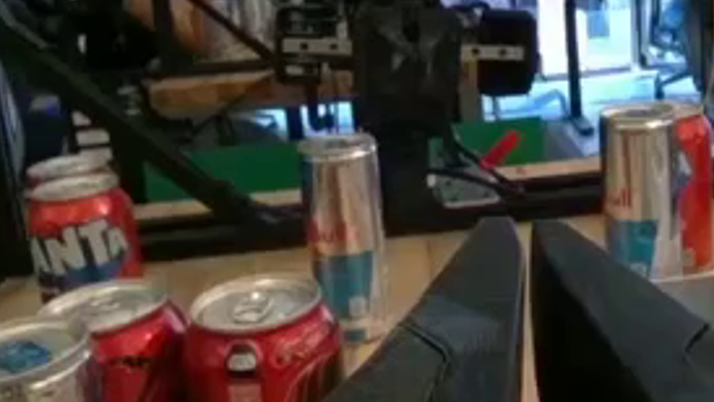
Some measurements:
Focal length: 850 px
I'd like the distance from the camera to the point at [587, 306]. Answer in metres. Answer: About 0.079m
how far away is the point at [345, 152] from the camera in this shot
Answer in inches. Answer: About 21.5in
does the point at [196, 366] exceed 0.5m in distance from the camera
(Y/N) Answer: N
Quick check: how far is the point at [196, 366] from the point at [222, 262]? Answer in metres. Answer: About 0.492m
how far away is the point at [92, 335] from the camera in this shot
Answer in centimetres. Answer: About 35.2cm
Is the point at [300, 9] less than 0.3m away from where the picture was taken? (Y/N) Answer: N
